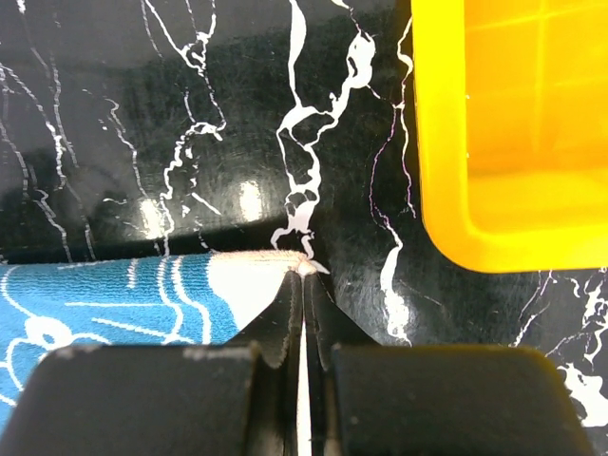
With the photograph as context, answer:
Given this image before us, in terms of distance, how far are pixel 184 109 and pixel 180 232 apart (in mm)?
62

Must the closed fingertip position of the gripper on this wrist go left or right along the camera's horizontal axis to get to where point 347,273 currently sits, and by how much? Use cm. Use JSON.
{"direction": "right", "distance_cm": 2.1}

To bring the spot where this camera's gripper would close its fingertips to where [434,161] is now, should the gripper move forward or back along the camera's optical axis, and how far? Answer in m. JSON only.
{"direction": "back", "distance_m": 0.049}

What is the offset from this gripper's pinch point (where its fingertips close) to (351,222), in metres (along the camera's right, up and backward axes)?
(0.022, 0.024, -0.025)

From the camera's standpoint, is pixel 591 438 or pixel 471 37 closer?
pixel 471 37

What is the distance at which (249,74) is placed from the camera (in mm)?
161

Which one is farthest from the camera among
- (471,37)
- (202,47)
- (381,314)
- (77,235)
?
(77,235)

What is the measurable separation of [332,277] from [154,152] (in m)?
0.107

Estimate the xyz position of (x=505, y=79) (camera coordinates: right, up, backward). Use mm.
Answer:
(77, 59, -142)

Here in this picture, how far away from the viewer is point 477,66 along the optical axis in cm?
14.3

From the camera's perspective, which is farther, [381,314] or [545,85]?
[381,314]

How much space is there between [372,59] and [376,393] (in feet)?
0.480

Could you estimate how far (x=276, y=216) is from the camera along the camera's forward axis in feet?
0.592

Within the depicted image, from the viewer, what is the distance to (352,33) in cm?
14.8

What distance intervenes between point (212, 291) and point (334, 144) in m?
0.085

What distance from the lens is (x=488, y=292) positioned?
173 millimetres

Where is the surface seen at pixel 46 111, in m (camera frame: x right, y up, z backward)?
(-0.132, 0.061, -0.186)

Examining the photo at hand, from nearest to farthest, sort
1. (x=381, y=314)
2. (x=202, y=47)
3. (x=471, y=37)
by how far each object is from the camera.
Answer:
(x=471, y=37)
(x=202, y=47)
(x=381, y=314)

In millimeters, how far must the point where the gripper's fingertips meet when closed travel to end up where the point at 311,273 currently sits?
6

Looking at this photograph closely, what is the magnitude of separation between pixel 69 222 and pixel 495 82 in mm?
222

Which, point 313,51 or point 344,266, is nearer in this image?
point 313,51

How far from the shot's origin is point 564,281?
16.4cm

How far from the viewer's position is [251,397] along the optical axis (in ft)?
0.115

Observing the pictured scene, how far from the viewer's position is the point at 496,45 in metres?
0.139

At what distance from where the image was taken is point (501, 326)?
17.7 centimetres

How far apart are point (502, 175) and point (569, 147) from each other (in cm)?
2.6

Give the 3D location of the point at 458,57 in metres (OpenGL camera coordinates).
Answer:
(0.037, 0.043, -0.091)
